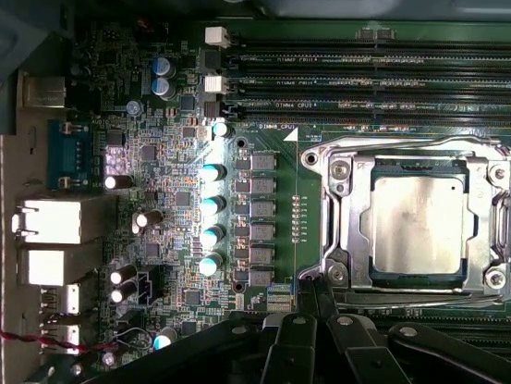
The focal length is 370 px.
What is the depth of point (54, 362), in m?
0.160
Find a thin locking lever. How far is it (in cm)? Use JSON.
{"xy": [407, 142], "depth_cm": 16.2}
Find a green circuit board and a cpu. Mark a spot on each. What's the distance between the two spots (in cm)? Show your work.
Green circuit board: at (278, 148), depth ≈ 16.7 cm
Cpu: at (418, 220), depth ≈ 15.7 cm
Difference across the image ≈ 6.8 cm
Depth difference = 16.7 − 15.7 = 1.0 cm
Straight-line distance = √(difference across the image² + depth difference²) = √(6.8² + 1.0²) = 6.9 cm
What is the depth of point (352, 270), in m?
0.160
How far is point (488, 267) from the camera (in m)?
0.158
